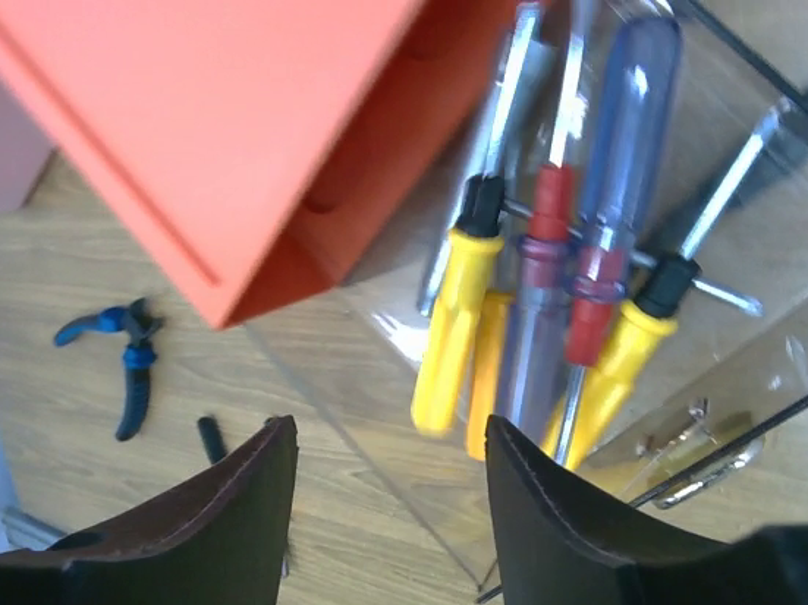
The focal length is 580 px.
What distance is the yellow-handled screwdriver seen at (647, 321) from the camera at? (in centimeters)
~18.1 cm

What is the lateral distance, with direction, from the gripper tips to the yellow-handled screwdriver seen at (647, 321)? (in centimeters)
Right 8.0 cm

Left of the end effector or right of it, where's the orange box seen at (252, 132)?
Left

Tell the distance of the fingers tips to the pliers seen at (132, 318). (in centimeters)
~36.7 cm

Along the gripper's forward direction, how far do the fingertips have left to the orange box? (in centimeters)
~8.2 cm

